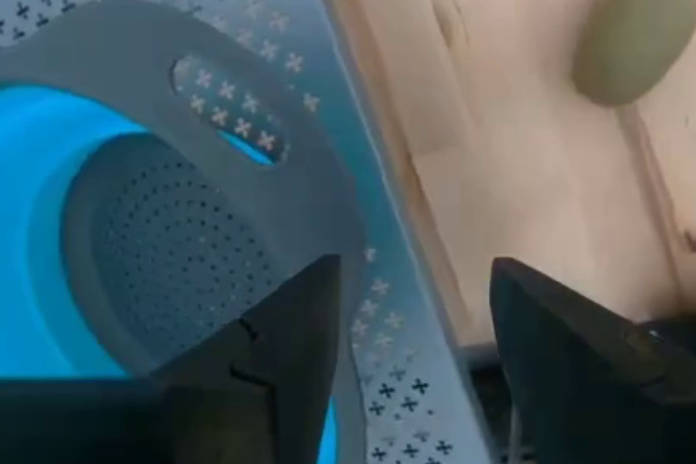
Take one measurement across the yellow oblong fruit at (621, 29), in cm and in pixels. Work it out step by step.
Real size ≈ 5.1 cm
Opposite edges: (595, 8), (669, 68)
Size in pixels = √((669 - 595)² + (68 - 8)²) = 95 px
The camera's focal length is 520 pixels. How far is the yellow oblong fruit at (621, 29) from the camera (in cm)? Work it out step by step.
Depth = focal length · real size / size in pixels = 520 · 5.1 / 95 = 27.9 cm
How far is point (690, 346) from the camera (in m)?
0.32
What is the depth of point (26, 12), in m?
0.22
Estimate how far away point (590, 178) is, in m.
0.33
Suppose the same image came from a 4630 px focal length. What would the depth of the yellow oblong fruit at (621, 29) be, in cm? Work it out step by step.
Depth = focal length · real size / size in pixels = 4630 · 5.1 / 95 = 248.6 cm
